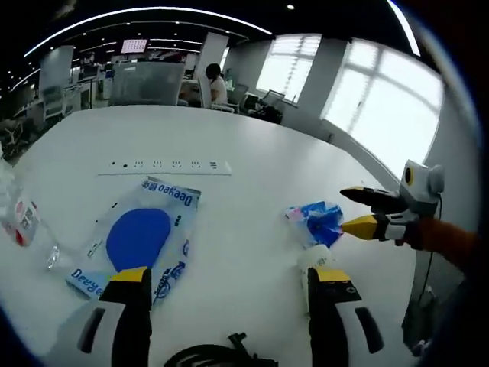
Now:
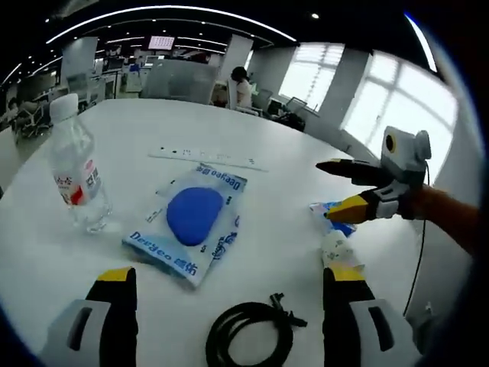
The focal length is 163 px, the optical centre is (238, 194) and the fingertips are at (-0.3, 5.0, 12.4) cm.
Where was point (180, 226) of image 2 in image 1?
[121, 260]
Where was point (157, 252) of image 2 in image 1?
[96, 292]
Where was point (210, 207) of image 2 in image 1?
[155, 232]
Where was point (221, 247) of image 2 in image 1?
[166, 283]
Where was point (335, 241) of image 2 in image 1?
[316, 259]
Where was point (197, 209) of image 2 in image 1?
[140, 237]
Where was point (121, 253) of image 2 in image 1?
[66, 293]
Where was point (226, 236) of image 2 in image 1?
[173, 268]
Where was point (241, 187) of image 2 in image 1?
[194, 202]
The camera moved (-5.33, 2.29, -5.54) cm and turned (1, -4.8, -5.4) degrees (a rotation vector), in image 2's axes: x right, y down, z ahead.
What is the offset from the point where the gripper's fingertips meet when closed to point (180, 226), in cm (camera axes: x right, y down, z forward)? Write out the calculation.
Match in image 1: (121, 260)
Lens distortion: too large to triangulate
Estimated depth ≈ 20.7 cm
Right of the camera ≈ -7.9 cm
Down from the camera ≈ 4.4 cm
From the fingertips = (right, down, depth) − fingertips = (-7.9, 4.4, 20.7) − (-0.3, 5.0, 12.4) = (-7.6, -0.6, 8.3) cm
Is that point where the fingertips would close? no
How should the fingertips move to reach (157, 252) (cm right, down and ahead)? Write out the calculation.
Match in image 1: (96, 292)
Lens distortion: too large to triangulate
Estimated depth ≈ 17.1 cm
Right of the camera ≈ -9.9 cm
Down from the camera ≈ 7.1 cm
From the fingertips = (right, down, depth) − fingertips = (-9.9, 7.1, 17.1) − (-0.3, 5.0, 12.4) = (-9.6, 2.1, 4.7) cm
Is that point where the fingertips would close? no
